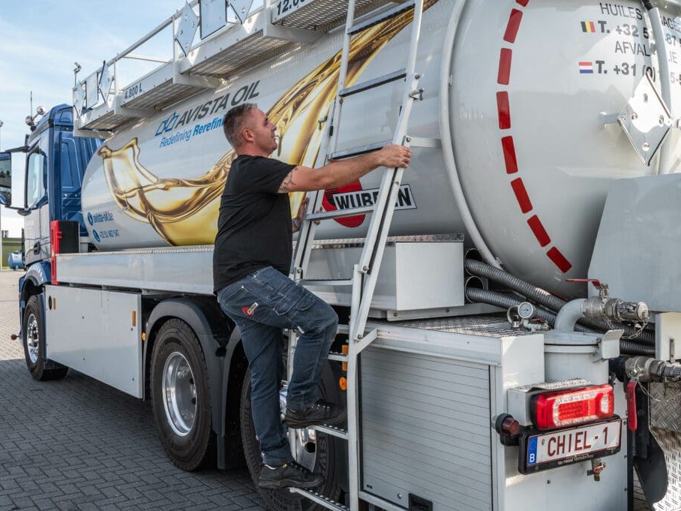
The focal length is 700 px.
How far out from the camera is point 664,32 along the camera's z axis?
313 cm

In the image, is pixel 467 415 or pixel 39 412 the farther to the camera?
pixel 39 412

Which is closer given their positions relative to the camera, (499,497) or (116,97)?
(499,497)

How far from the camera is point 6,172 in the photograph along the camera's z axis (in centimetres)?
878

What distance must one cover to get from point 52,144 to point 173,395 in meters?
4.31

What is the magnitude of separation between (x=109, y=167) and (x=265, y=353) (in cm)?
414

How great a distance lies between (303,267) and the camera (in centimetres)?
348

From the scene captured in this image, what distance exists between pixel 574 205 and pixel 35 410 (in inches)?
225

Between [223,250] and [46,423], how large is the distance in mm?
3867

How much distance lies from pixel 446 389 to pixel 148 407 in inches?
193

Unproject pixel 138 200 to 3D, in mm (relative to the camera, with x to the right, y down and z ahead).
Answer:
(-1746, -473, 6008)

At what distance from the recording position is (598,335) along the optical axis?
258cm

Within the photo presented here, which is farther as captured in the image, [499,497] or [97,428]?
[97,428]

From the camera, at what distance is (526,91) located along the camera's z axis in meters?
2.96

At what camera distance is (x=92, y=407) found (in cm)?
683

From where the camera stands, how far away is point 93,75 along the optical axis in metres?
6.90

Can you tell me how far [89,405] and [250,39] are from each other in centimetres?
426

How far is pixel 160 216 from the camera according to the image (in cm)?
563

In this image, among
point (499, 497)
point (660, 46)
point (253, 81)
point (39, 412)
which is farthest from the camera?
point (39, 412)

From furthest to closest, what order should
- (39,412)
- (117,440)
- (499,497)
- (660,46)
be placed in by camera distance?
(39,412) → (117,440) → (660,46) → (499,497)

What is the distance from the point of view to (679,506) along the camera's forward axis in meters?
2.79

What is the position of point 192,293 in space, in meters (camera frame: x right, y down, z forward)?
(-1.02, 0.26, 4.80)

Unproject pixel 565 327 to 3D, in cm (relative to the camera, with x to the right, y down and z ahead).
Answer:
(89, 29, 277)
